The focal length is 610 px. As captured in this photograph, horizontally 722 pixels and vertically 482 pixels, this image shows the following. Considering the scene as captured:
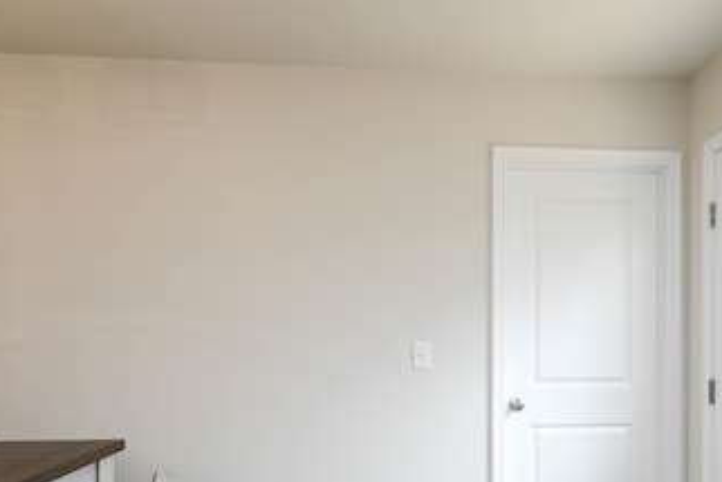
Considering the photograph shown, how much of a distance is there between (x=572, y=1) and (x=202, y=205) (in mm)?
1658

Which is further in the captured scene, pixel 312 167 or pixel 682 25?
pixel 312 167

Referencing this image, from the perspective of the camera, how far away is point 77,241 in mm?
2759

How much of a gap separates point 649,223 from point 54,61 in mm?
2616

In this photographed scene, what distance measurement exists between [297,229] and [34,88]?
3.94ft

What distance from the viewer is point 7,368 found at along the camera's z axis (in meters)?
2.69

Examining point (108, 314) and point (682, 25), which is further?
point (108, 314)

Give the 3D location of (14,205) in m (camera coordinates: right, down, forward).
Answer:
(-1.40, -0.12, 2.80)

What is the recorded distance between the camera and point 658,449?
2447 mm

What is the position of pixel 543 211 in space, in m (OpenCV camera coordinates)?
(0.82, -0.12, 2.65)

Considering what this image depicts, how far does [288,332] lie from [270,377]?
0.21 m

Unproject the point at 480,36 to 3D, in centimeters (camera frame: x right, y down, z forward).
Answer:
(48, -77, 243)

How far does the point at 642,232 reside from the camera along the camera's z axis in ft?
8.56

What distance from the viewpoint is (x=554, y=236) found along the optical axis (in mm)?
2636

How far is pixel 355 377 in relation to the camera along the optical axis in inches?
102

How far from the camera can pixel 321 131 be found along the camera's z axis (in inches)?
109

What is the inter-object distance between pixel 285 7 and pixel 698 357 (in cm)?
211

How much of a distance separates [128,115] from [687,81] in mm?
2422

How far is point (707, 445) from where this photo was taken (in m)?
2.23

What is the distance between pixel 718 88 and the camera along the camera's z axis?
2.39 metres
